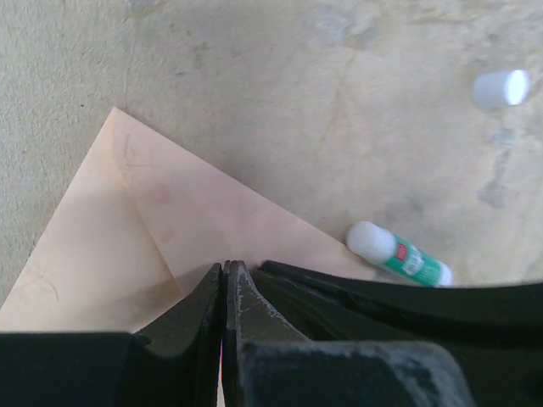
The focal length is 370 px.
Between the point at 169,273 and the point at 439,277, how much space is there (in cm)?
15.6

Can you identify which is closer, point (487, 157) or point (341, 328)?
point (341, 328)

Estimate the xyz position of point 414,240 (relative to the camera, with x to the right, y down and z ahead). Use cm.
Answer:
(8.7, 2.3, 22.8)

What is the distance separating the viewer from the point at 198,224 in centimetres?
15.1

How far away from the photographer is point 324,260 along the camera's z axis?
0.628 feet

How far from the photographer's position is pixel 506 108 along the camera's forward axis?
0.250 m

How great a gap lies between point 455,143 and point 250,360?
0.233 meters

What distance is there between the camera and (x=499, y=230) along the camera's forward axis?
10.83 inches

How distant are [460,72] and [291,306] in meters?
0.176

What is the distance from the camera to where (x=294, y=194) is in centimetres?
17.6

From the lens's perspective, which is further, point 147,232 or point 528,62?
point 528,62

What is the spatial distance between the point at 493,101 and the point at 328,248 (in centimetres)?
13.6

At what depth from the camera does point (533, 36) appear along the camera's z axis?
25.0 cm

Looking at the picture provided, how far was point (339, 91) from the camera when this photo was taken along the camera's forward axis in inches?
6.99

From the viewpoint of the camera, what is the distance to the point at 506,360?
0.285ft

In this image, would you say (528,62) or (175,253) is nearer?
(175,253)

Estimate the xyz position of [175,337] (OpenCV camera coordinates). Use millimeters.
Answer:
(-19, 27, 72)
